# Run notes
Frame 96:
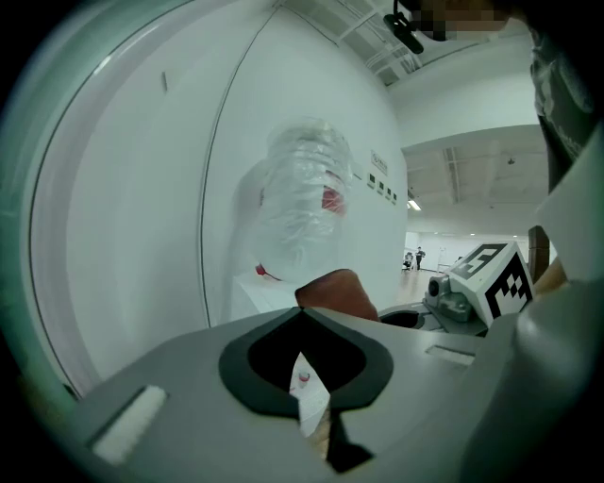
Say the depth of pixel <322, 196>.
Approximately 30.6 cm.

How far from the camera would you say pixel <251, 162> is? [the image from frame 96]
44.0 cm.

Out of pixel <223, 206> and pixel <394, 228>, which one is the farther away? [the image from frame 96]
I think pixel <394, 228>.

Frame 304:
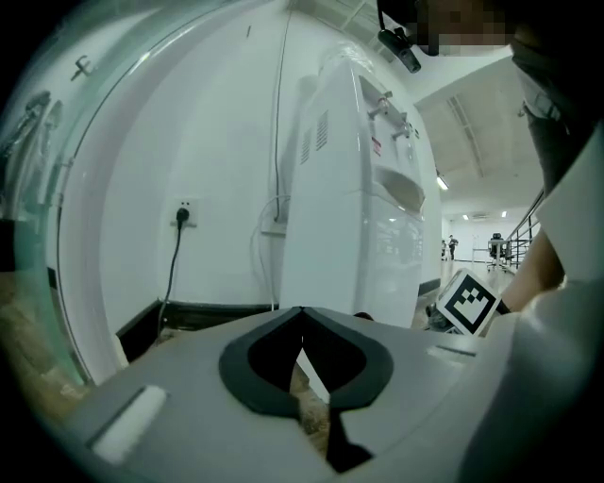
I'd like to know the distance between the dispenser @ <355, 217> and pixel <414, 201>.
It's about 18.1 cm.

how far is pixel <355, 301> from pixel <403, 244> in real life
Around 16.9 cm, point to point.

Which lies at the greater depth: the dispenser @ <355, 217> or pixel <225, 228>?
Looks like pixel <225, 228>.

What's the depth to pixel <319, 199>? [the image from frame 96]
It's about 30.3 cm away.

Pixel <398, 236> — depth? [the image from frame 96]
112.2 cm.

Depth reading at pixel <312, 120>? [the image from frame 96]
29.3 cm, roughly.

